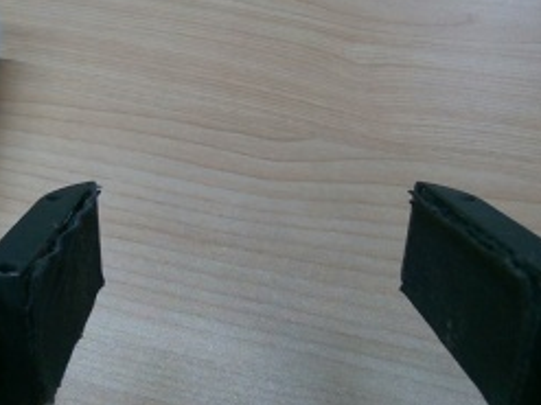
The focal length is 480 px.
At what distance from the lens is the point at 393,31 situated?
0.222 meters

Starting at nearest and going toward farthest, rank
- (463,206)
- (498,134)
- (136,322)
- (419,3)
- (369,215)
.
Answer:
(463,206)
(136,322)
(369,215)
(498,134)
(419,3)

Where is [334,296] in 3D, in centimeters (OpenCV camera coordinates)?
(1.9, 2.9, 14.9)

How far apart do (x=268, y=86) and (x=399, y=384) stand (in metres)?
0.120

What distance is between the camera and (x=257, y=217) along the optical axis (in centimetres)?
16.2

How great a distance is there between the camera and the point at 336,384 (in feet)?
0.445

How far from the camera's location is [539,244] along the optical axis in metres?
0.077

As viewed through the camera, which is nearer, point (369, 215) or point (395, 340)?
point (395, 340)

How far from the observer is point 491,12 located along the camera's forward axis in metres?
0.235

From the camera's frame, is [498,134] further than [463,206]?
Yes

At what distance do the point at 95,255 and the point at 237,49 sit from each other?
13.9 cm

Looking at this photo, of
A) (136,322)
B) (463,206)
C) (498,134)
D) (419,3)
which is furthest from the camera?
(419,3)

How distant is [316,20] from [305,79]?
0.136 feet

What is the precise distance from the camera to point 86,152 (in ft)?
0.564

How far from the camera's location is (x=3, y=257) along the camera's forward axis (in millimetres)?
68

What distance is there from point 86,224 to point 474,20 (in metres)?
0.211

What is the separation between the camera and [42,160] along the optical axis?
168 mm

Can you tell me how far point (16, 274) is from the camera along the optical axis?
64mm

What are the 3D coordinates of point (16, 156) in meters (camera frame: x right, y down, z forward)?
(-0.096, -0.017, 0.168)

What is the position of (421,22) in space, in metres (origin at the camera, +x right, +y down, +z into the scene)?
(0.069, -0.084, 0.227)

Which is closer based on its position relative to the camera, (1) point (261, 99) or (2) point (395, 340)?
(2) point (395, 340)

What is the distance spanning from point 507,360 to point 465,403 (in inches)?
2.78

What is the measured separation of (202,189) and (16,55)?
0.113m
